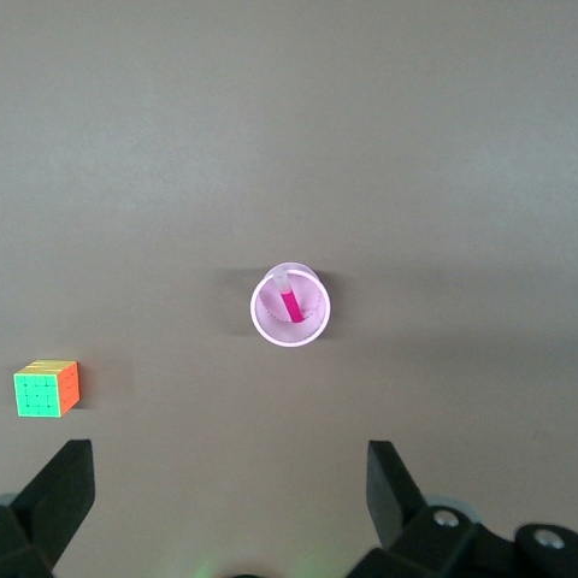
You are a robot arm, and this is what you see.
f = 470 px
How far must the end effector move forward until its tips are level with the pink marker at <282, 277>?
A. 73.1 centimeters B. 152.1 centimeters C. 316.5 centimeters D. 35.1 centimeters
D. 35.1 centimeters
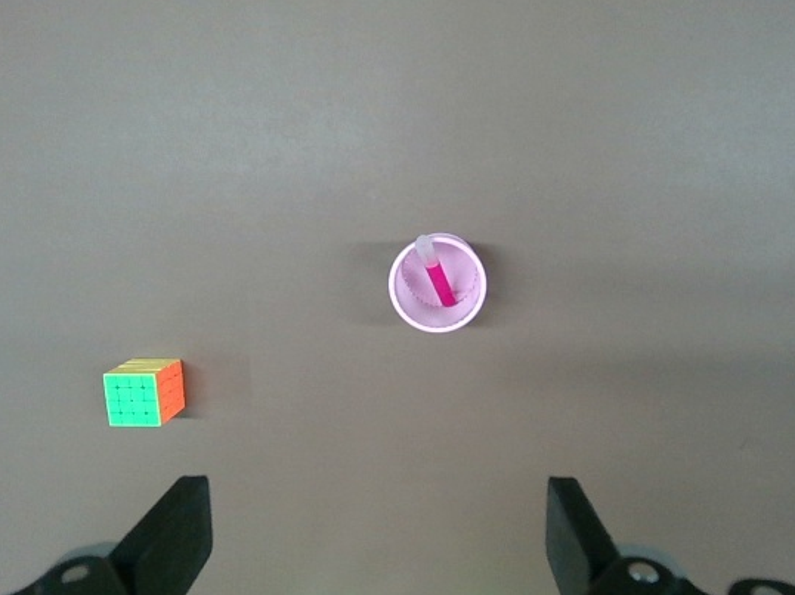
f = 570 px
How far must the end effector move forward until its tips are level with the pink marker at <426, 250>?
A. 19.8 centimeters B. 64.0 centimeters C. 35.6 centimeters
C. 35.6 centimeters
